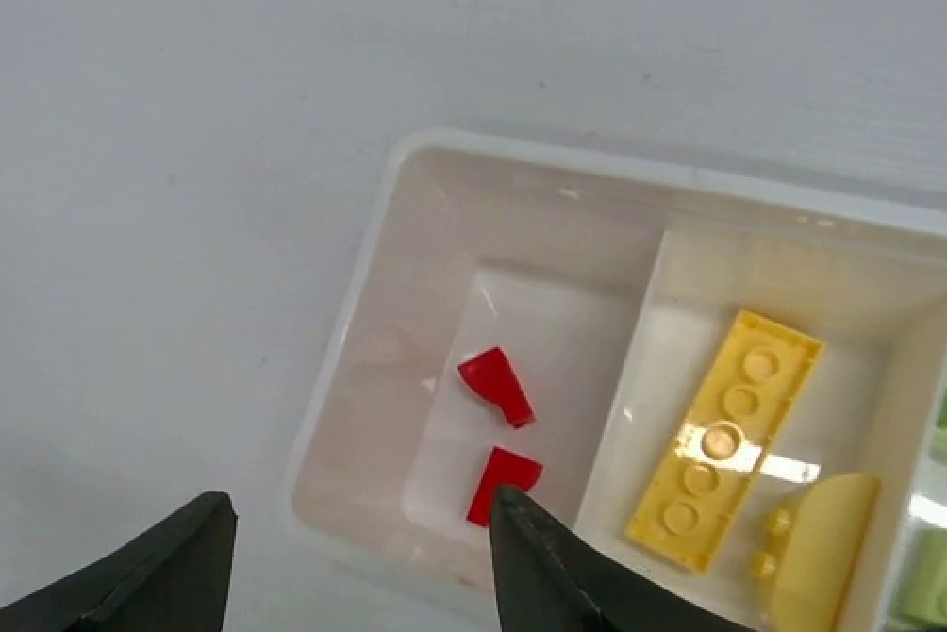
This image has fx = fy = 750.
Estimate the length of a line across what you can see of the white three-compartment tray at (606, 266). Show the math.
True span: about 17.8 cm
Edge pixels: (331, 345), (928, 444)
Span in pixels = sqrt((928 - 331)^2 + (444 - 345)^2) = 605 px
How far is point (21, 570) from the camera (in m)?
0.375
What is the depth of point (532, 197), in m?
0.251
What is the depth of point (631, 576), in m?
0.096
